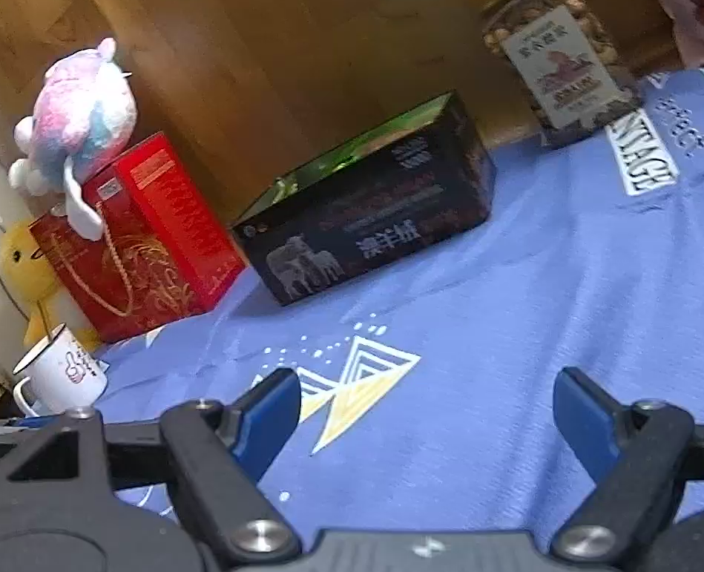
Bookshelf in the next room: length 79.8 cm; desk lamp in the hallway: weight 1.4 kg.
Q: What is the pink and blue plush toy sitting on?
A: The red gift box
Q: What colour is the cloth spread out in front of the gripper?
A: The cloth is mostly blue.
Q: Is the red gift box at <141, 240> or the black tin box at <370, 217> the nearer one?
A: black tin box
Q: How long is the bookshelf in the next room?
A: The bookshelf in the next room is 79.8 cm long.
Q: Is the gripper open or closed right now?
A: The gripper is open, with a wide gap between its jaws.
Q: the depth at the white mug at <61, 369> in millimetres? Roughly is fine.
A: 536
Q: how far away is the black tin box at <370, 217> from the red gift box at <141, 240>
In millimetres, please. Roughly is fine.
A: 291
